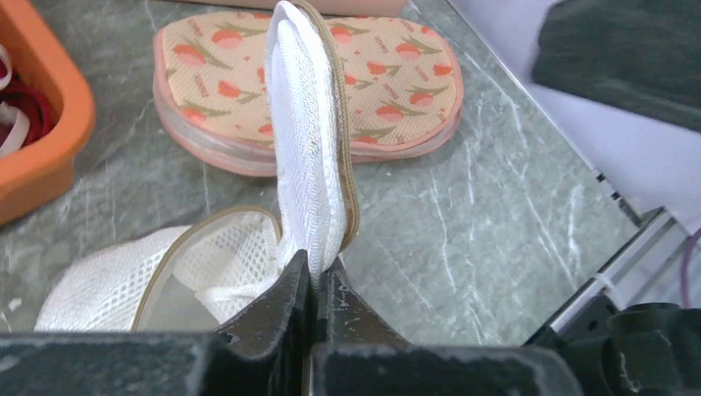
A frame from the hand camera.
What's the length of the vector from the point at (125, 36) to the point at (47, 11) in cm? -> 7.3 centimetres.
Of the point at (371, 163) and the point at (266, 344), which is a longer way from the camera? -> The point at (371, 163).
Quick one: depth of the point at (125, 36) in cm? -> 41.5 centimetres.
